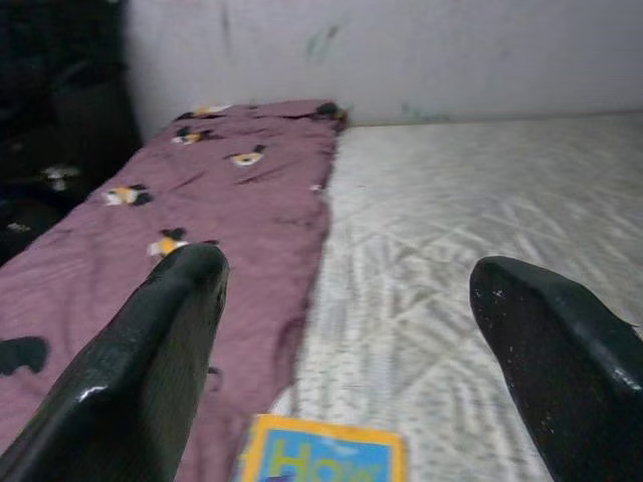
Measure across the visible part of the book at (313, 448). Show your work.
True size: about 16.5 cm
Edges: (246, 448), (404, 448)
Apparent size = 404 - 246 = 158 px
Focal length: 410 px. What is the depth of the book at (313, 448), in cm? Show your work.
Depth = focal length * true size / apparent size = 410 * 16.5 / 158 = 42.8 cm
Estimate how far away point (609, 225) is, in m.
0.776
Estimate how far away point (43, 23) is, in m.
1.004
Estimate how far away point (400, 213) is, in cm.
87.1
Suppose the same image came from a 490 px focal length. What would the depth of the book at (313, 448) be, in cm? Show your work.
Depth = focal length * true size / apparent size = 490 * 16.5 / 158 = 51.2 cm
